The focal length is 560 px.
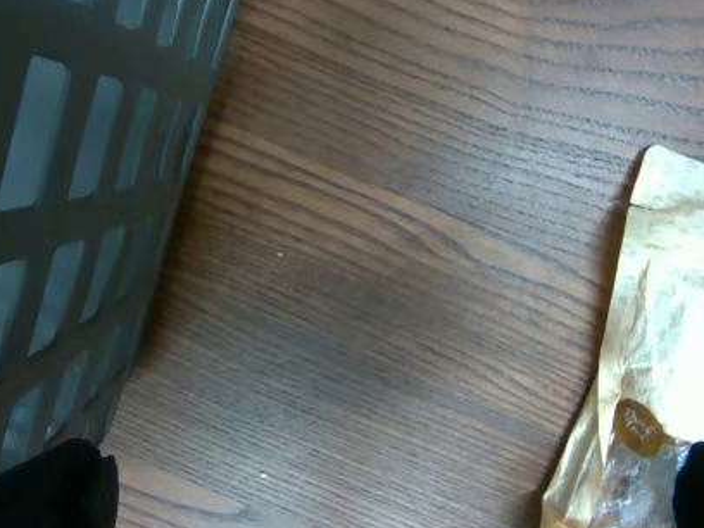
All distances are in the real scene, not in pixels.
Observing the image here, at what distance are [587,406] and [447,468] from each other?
6.9 cm

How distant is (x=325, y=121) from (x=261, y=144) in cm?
2.9

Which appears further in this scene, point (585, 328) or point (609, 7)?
point (585, 328)

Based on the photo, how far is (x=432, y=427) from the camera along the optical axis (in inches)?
9.90

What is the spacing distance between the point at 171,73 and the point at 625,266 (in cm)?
17.8

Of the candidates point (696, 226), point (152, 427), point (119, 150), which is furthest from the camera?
point (152, 427)

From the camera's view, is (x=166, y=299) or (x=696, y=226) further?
(x=166, y=299)

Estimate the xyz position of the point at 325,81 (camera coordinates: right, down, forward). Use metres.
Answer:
(-0.011, -0.074, 0.231)

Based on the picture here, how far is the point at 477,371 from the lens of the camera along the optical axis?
0.245 meters

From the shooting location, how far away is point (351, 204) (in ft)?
0.782

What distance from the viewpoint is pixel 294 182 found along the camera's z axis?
0.239 metres

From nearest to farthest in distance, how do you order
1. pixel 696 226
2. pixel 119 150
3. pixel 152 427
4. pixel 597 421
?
pixel 119 150 → pixel 696 226 → pixel 597 421 → pixel 152 427

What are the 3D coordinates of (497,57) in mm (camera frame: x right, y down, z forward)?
(59, -82, 223)

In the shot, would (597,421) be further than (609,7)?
Yes

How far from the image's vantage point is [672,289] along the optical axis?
204 millimetres

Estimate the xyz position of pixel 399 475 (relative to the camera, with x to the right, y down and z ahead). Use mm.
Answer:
(22, 98, 257)

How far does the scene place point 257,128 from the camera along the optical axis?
23.7 centimetres

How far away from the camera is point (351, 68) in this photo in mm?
229

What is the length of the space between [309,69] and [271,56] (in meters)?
0.016

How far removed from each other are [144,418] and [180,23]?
17.7cm

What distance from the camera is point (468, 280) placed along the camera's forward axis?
239 mm

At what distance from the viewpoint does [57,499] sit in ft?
0.269

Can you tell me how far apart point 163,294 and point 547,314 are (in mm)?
169
